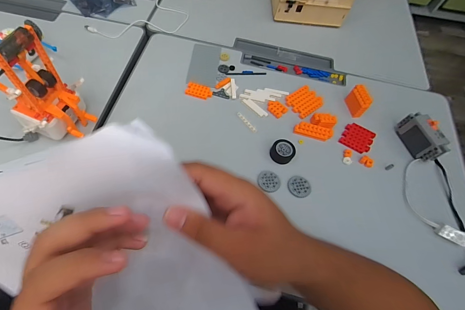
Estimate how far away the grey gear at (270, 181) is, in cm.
47.3
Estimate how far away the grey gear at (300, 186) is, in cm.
46.8
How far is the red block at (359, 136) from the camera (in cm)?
52.4
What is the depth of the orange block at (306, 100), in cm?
55.9
